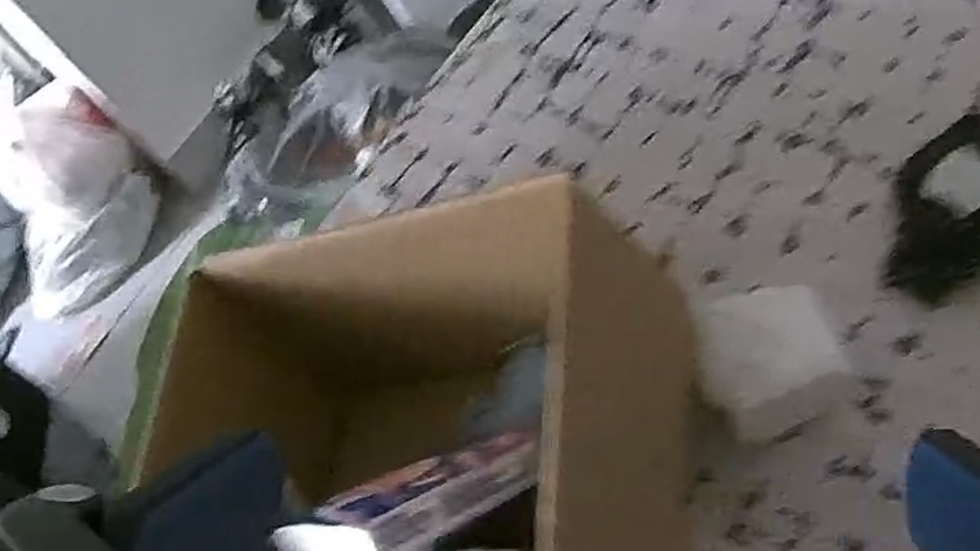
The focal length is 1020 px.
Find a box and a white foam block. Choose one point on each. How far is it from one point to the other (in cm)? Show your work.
Box: pixel (353, 347), depth ≈ 36.7 cm
White foam block: pixel (770, 353), depth ≈ 30.4 cm
Gap in the image plane ≈ 14.2 cm
Depth gap = 36.7 − 30.4 = 6.3 cm
Total distance = √(gap in the image plane² + depth gap²) = √(14.2² + 6.3²) = 15.5 cm
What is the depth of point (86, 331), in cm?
128.8
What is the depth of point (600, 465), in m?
0.252
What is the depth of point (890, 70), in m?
0.381
